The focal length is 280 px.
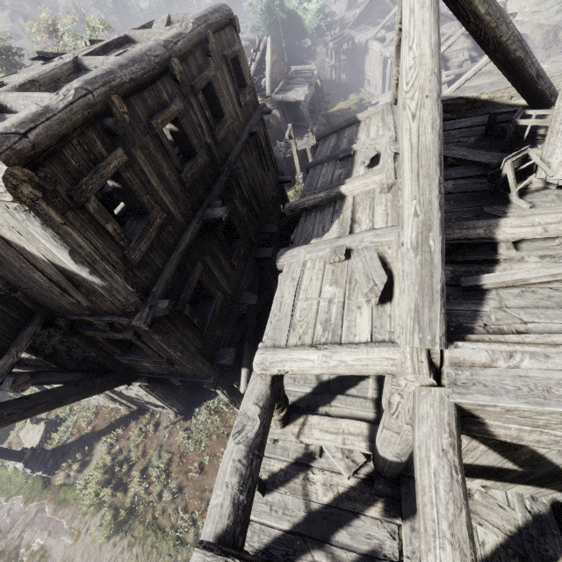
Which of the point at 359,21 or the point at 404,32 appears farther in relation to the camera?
the point at 359,21

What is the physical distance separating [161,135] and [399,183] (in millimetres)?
4843

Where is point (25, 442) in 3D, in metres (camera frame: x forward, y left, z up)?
(10.59, 9.65, -6.07)

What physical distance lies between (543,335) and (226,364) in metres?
6.04

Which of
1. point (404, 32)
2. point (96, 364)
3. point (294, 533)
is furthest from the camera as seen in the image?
point (96, 364)

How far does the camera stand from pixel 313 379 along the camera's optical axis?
6613 millimetres

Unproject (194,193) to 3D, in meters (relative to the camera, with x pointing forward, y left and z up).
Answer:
(6.69, 2.06, 2.08)

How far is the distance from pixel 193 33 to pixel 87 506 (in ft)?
43.4

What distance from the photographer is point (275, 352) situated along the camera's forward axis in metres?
4.15

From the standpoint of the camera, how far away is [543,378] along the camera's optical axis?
276 cm

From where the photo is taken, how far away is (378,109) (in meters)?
8.83

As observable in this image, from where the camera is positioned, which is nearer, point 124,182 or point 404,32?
point 404,32

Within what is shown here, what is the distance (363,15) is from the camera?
1567 inches

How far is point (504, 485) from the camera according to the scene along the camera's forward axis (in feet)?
14.0

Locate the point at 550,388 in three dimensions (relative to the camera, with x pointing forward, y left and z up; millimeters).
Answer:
(2691, -2578, -1030)

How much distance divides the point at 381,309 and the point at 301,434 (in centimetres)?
339

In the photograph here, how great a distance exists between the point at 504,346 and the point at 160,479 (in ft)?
31.2

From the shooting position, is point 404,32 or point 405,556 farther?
point 405,556

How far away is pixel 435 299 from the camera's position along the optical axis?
314 centimetres

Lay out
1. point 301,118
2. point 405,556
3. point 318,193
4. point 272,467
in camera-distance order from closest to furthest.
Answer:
point 405,556, point 272,467, point 318,193, point 301,118

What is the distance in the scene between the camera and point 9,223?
3775 mm

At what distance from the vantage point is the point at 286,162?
870 inches

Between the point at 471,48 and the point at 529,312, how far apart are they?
3516cm
